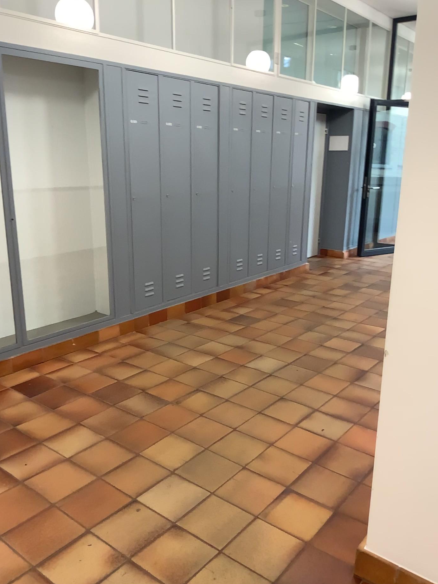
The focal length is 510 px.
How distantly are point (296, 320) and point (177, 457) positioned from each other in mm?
2432

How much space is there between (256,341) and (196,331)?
1.77ft

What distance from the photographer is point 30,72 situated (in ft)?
12.2

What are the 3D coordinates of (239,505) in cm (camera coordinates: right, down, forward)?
(9, 94, 225)

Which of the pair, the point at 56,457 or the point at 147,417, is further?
the point at 147,417

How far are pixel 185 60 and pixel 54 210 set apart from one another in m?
1.73

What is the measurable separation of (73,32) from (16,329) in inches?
88.0

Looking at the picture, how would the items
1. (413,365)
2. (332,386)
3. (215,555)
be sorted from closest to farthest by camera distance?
(413,365) < (215,555) < (332,386)

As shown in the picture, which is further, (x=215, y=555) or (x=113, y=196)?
(x=113, y=196)

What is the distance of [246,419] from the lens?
2984 millimetres

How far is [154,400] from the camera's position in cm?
320

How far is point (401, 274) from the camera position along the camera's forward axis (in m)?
1.57

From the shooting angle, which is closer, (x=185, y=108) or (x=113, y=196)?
(x=113, y=196)

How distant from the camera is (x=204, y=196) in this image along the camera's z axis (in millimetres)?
4979

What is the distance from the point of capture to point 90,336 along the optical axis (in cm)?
418

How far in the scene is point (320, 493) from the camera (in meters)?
2.33

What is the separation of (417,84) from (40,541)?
83.8 inches

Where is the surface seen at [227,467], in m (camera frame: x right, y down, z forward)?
(0.04, 0.87, 2.53)

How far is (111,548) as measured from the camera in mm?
1999

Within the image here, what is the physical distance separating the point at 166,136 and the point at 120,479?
305cm

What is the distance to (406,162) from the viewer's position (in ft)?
4.94

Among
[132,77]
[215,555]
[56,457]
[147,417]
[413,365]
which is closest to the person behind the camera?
[413,365]

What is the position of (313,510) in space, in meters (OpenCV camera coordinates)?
(0.41, 0.95, 2.23)
